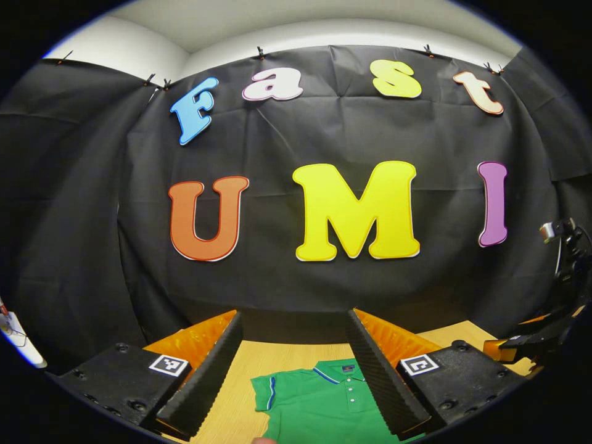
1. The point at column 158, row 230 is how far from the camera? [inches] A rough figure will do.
Approximately 21 inches.
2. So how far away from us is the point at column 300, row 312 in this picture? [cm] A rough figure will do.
Approximately 47 centimeters.
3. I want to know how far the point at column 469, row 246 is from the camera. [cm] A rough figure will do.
Approximately 39 centimeters.
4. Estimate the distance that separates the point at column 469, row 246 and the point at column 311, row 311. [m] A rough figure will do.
Approximately 0.49 meters.
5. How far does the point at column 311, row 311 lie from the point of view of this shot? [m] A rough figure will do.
Approximately 0.47 meters.
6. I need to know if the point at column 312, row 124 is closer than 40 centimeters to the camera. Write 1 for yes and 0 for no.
0
